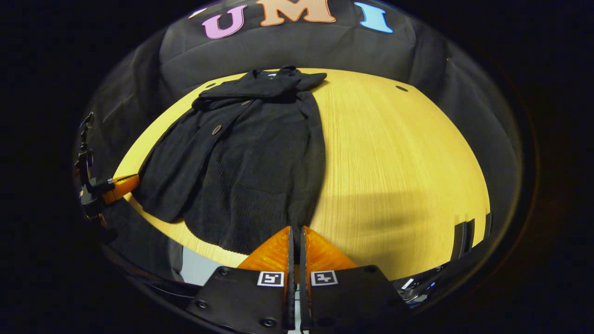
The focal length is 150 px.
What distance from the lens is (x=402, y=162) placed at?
17.8cm

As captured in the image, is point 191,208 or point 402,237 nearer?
point 402,237

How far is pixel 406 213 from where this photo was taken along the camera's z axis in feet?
0.448

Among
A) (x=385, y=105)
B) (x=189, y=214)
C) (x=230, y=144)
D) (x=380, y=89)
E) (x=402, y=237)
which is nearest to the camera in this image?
(x=402, y=237)

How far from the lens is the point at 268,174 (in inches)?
6.70

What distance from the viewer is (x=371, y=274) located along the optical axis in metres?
0.059

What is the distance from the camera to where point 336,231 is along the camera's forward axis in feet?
0.447

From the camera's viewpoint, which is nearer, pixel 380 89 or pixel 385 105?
pixel 385 105

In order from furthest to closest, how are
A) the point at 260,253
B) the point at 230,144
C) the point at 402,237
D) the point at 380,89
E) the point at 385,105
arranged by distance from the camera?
1. the point at 380,89
2. the point at 385,105
3. the point at 230,144
4. the point at 402,237
5. the point at 260,253

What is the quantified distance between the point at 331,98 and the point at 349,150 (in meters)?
0.189

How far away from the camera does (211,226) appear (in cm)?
14.2

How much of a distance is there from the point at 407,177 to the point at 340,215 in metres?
0.116

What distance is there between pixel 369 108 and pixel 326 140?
16.8 cm

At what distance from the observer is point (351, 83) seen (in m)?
0.360

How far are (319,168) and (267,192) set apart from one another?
0.214ft

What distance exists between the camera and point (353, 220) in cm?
14.1

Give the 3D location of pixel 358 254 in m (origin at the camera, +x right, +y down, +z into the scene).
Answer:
(0.062, 0.079, 0.120)

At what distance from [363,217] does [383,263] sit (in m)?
0.062

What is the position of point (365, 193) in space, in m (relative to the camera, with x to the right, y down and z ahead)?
(0.081, 0.015, 0.157)

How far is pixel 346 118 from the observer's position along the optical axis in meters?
0.239

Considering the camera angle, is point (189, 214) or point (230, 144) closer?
point (189, 214)

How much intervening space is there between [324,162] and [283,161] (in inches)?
1.89

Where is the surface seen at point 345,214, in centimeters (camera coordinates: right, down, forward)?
(5.2, 3.8, 14.6)
